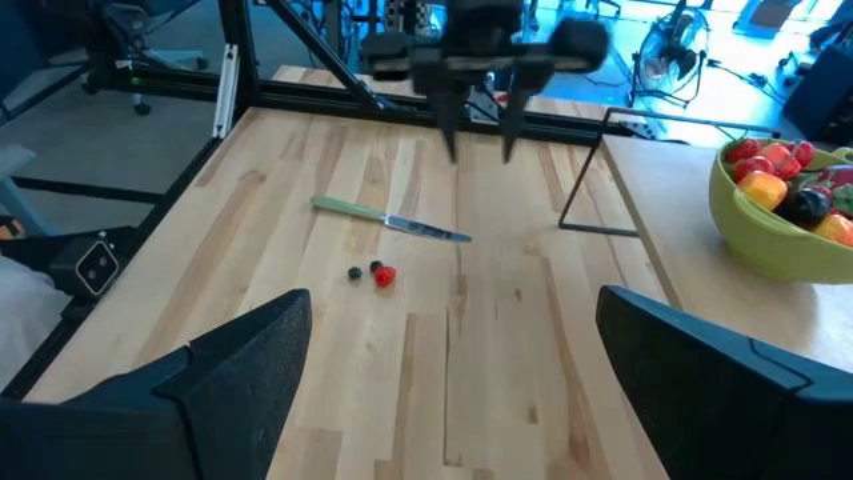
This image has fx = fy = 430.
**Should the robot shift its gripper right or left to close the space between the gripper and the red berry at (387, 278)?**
left

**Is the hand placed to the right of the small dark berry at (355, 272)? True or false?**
true

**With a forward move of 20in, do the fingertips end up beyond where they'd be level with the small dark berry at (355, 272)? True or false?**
true

